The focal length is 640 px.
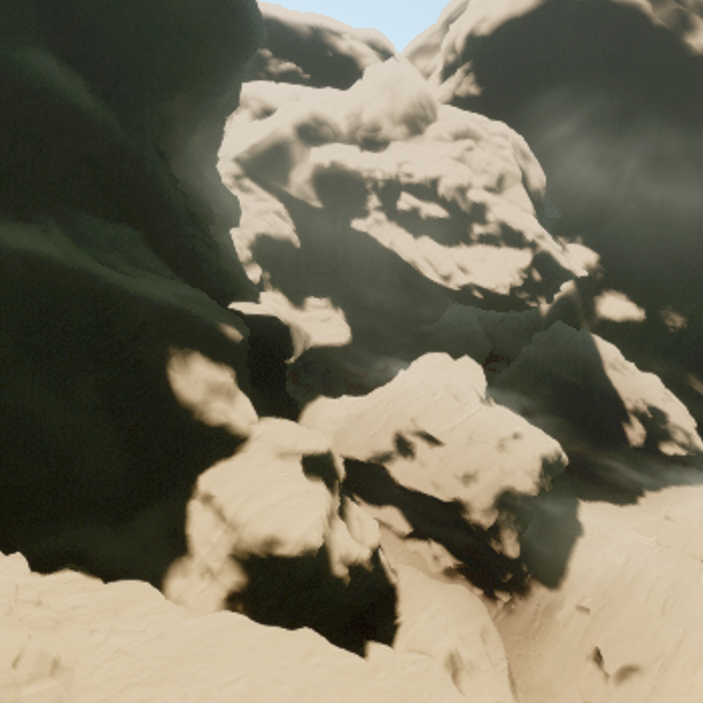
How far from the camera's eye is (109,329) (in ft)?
100

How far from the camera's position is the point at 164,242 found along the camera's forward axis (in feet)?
134

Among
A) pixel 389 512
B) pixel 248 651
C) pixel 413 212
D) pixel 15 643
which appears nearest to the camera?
pixel 15 643

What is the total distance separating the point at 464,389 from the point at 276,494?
26563mm

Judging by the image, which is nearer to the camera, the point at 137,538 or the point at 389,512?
the point at 137,538

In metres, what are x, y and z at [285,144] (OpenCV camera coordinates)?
(-6.83, -21.32, 73.57)

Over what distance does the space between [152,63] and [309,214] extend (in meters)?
32.5

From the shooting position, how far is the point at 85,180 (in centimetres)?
3773

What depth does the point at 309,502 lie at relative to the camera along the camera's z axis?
87.4ft

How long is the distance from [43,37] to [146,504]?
24895mm

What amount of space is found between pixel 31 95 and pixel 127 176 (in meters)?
6.74

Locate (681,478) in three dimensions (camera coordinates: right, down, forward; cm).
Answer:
(3239, 1251, 6024)

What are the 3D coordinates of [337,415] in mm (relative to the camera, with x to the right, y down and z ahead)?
(-1138, 5831, 55574)

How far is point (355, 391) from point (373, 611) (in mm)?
30803

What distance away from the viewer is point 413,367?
172ft

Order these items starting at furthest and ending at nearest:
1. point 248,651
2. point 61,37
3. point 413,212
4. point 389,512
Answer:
point 413,212 > point 389,512 > point 61,37 > point 248,651

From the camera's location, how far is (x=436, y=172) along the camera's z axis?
6629cm

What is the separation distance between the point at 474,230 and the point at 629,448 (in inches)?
998

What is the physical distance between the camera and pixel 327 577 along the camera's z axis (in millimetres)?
25783

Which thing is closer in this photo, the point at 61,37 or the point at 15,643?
the point at 15,643

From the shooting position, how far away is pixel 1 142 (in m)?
32.7

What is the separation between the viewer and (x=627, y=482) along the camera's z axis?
187 ft

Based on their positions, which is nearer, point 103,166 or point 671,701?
point 671,701
